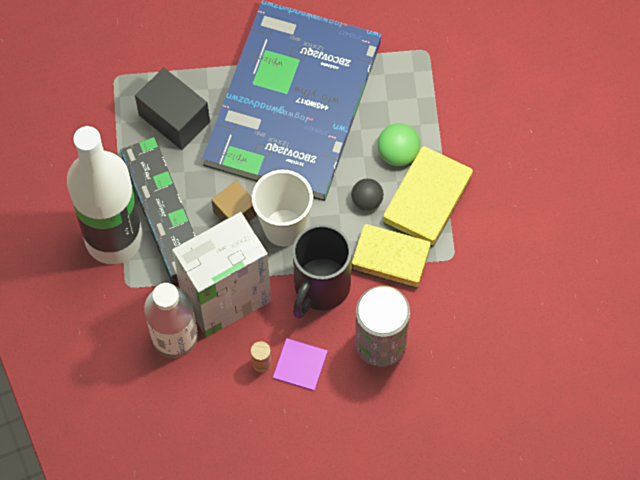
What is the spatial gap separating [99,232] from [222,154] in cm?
22.3

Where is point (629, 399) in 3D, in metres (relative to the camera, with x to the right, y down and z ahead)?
(0.391, 0.202, 2.492)

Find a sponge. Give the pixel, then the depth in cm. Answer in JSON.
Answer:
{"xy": [390, 256], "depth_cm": 253.9}

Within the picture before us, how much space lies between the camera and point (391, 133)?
2.58m

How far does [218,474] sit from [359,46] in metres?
0.62

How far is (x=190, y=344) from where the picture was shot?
2.50 metres

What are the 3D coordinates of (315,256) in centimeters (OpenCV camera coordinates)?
(-0.6, 2.1, 255.3)

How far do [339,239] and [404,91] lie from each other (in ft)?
0.93

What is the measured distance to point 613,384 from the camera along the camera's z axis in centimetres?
250.0

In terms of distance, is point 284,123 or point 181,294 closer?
point 181,294

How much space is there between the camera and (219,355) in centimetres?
252.0

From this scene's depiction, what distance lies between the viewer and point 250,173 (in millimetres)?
2599

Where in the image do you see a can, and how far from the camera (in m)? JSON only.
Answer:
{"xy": [382, 326], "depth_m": 2.403}

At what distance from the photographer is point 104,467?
246.4 centimetres

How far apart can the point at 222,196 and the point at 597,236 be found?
49.2cm

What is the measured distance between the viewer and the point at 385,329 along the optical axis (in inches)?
94.55

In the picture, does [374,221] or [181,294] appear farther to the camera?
[374,221]

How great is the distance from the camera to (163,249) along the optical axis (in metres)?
2.53
